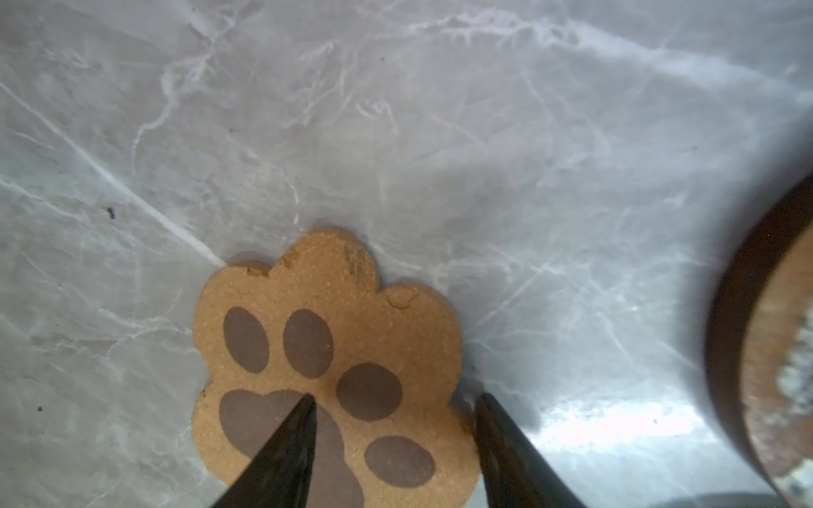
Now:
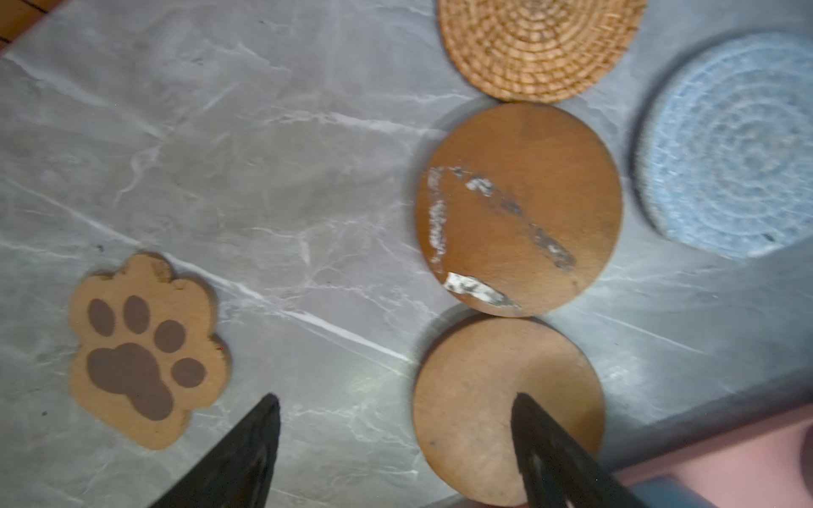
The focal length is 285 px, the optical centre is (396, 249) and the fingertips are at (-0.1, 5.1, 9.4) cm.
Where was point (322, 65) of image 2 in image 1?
out of view
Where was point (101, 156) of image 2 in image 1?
[119, 62]
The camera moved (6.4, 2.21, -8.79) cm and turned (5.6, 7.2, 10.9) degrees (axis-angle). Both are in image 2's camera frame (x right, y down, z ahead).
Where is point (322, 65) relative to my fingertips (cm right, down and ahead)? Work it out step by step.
Match in image 1: out of view, so can't triangulate
Depth by eye ≈ 17.0 cm
Right of the camera ≈ -4.4 cm
Down from the camera ≈ -10.2 cm
Offset = (right, down, depth) - fingertips = (-4.4, -10.2, 17.0) - (-0.1, 5.1, 9.4) = (-4.3, -15.3, 7.6) cm
Between the fingers? no
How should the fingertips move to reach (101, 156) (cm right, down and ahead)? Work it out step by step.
Match in image 1: (119, 62)
Lens distortion: small
Corrected for the turn = (119, 62) rotated by (-5.6, -7.2, -10.9) degrees = (25, 138)
Shift in x = 25 - 101 = -76 px
Pixels from centre = 25 - 396 = -371 px
Depth = (focal length × move right - pixels from centre × move ahead) / shift = (285 × 6.4 - (-371) × (-8.79)) / (-76) = (1824 - 3261.09) / (-76) = -1437.09 / (-76) = 18.9 cm
Right of the camera ≈ -19.5 cm
Down from the camera ≈ -5.7 cm
Offset = (right, down, depth) - fingertips = (-19.5, -5.7, 18.9) - (-0.1, 5.1, 9.4) = (-19.4, -10.8, 9.5) cm
Between the fingers? no
